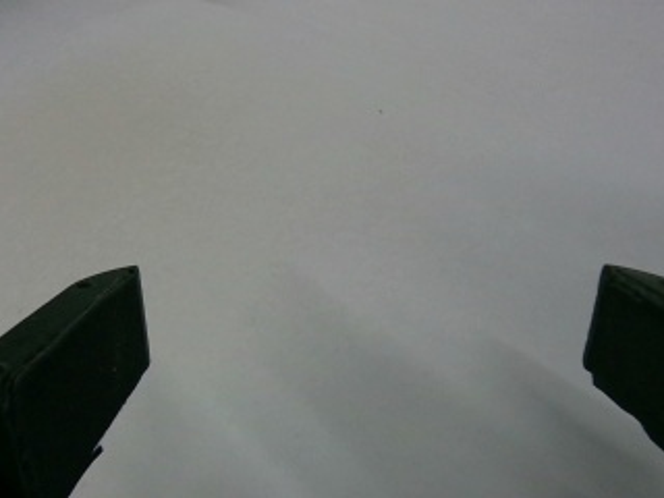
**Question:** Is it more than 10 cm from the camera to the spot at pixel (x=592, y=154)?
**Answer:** yep

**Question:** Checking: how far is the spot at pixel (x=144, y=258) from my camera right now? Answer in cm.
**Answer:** 16.7

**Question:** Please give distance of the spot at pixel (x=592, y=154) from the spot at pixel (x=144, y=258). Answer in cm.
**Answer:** 16.5

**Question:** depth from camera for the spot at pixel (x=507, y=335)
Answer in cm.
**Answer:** 12.6

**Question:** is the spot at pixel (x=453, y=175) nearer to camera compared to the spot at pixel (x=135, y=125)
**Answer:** yep

